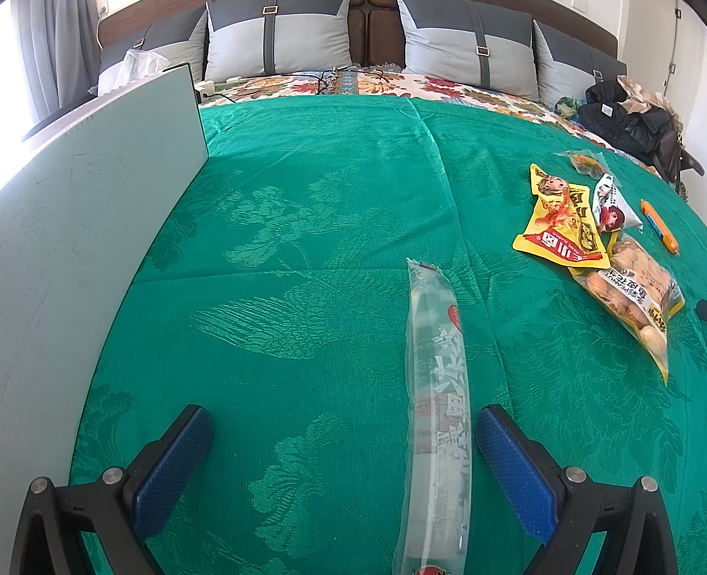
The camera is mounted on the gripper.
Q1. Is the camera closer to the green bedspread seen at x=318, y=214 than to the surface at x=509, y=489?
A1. no

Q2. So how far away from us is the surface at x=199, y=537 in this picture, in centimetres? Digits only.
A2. 7.4

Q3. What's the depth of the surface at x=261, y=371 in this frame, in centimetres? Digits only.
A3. 12.2

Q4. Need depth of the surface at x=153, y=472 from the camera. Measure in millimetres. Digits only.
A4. 60

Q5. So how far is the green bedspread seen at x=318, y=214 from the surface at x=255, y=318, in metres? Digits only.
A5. 0.085

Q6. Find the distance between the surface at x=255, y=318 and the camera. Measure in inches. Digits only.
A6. 5.5

